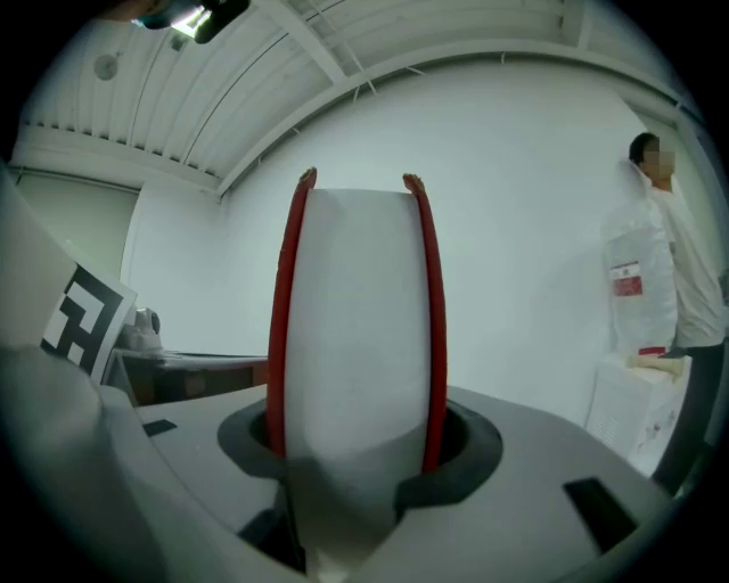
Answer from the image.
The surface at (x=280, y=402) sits 60mm from the camera.
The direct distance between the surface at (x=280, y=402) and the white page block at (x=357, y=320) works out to 48mm.
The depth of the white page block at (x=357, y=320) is 74mm.
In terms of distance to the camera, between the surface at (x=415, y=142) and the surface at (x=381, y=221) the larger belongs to the surface at (x=415, y=142).
